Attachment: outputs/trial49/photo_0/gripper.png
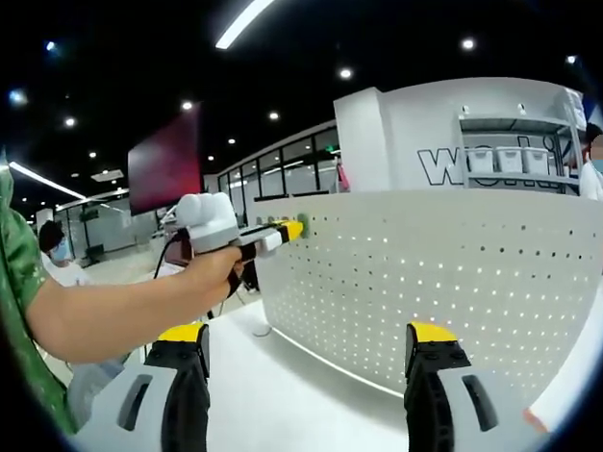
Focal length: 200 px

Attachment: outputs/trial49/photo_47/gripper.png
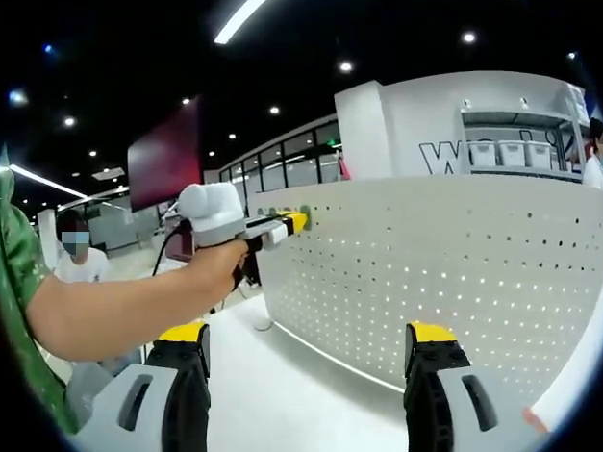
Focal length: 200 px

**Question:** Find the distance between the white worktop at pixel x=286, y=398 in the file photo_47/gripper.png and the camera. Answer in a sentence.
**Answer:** The z-distance from the camera to the white worktop at pixel x=286, y=398 in the file photo_47/gripper.png is 28 cm.

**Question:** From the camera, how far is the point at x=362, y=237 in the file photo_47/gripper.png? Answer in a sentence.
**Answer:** The photo places the point at x=362, y=237 in the file photo_47/gripper.png at a depth of 27 cm.

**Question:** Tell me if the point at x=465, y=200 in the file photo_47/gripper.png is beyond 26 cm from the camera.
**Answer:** No.

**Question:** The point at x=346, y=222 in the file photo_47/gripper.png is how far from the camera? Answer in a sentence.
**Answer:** The scene depth at the point at x=346, y=222 in the file photo_47/gripper.png is 29 cm.

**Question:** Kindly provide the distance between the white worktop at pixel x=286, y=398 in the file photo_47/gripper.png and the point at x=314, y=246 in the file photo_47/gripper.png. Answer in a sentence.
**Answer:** The white worktop at pixel x=286, y=398 in the file photo_47/gripper.png and the point at x=314, y=246 in the file photo_47/gripper.png sit about 31 cm from each other.

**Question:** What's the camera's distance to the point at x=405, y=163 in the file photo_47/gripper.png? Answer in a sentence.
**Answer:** Seen from the camera, the point at x=405, y=163 in the file photo_47/gripper.png lies at a depth of 231 cm.

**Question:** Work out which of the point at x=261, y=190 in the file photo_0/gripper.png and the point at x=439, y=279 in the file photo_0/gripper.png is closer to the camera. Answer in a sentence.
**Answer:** In the comparison between the point at x=261, y=190 in the file photo_0/gripper.png and the point at x=439, y=279 in the file photo_0/gripper.png, the closer to the camera is the point at x=439, y=279 in the file photo_0/gripper.png.

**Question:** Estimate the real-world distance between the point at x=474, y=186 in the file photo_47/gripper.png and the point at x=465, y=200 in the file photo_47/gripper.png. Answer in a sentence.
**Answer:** The distance of the point at x=474, y=186 in the file photo_47/gripper.png from the point at x=465, y=200 in the file photo_47/gripper.png is about 2 cm.

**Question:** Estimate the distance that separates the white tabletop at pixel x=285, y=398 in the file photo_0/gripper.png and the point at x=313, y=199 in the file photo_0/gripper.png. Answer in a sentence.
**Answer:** The 3D distance between the white tabletop at pixel x=285, y=398 in the file photo_0/gripper.png and the point at x=313, y=199 in the file photo_0/gripper.png comes to 39 cm.

